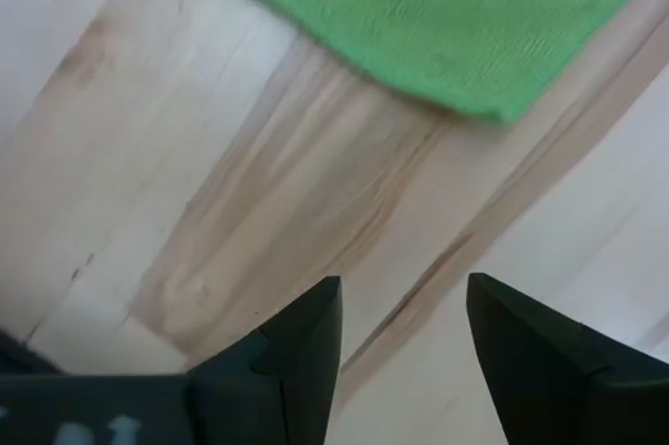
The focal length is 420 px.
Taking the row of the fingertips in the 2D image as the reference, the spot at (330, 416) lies below it.
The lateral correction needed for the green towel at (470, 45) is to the right.
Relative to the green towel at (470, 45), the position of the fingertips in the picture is lower.
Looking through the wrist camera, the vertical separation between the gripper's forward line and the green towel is 6 cm up.
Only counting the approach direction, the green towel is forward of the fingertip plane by 5 cm.
